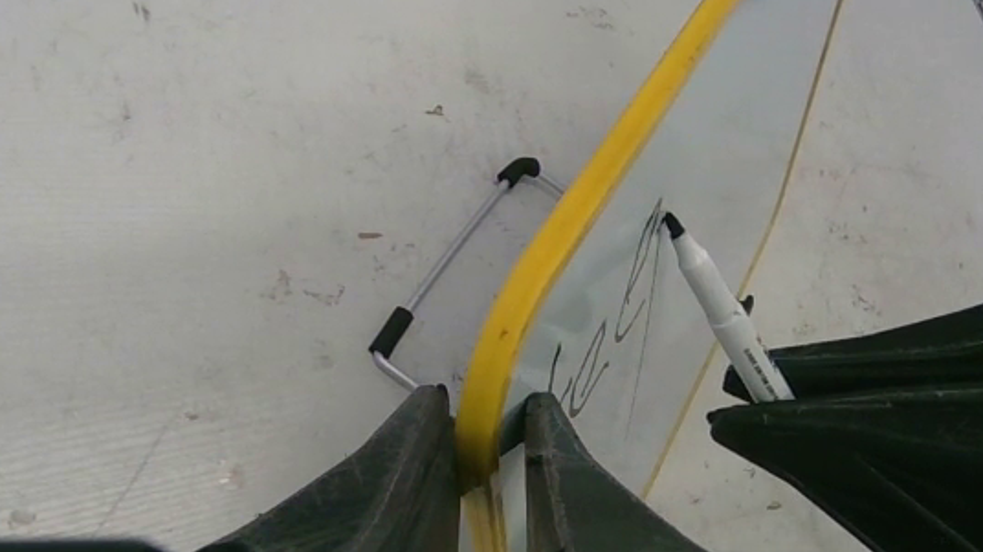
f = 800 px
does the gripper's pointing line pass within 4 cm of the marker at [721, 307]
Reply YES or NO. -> NO
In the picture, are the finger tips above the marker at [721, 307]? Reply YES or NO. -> NO
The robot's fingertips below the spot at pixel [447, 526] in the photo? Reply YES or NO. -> NO
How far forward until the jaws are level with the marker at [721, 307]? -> Approx. 5.3 cm
